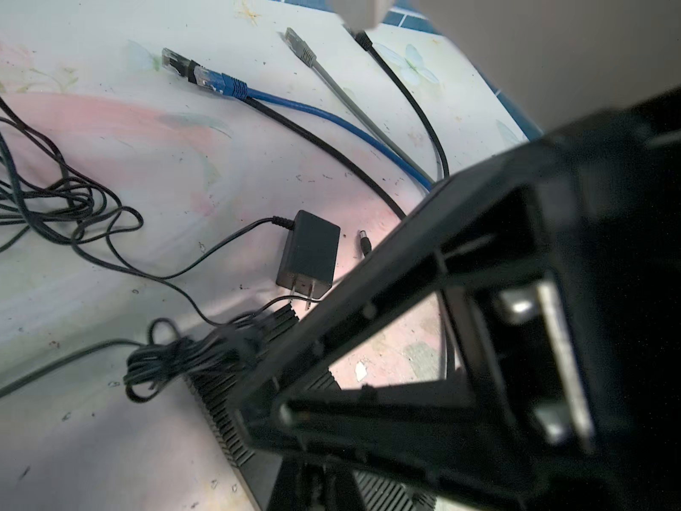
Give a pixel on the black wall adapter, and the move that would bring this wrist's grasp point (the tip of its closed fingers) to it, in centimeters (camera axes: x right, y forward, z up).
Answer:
(310, 252), offset (-1.2, 10.8, 5.9)

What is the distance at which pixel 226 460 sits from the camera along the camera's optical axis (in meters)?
0.14

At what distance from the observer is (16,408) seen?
0.367 feet

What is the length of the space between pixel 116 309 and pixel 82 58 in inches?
7.65

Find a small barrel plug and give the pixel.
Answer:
[365,243]

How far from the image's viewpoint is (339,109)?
340mm

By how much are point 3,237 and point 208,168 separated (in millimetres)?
124

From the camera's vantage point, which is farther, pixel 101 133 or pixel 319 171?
pixel 319 171

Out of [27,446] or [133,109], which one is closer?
[27,446]

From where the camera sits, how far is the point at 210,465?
135mm

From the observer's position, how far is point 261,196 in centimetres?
23.2

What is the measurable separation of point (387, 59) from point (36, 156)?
43.8cm

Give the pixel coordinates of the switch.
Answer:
(220,399)

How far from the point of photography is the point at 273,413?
0.215 ft

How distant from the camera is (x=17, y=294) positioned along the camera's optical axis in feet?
0.43

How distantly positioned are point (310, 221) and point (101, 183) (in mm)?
139

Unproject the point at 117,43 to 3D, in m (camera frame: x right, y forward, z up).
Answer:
(-0.186, 0.234, 0.165)

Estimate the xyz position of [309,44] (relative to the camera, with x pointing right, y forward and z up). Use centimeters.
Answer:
(-4.2, 37.2, 24.1)

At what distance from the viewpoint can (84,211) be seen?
159 millimetres

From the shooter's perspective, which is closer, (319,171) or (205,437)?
(205,437)
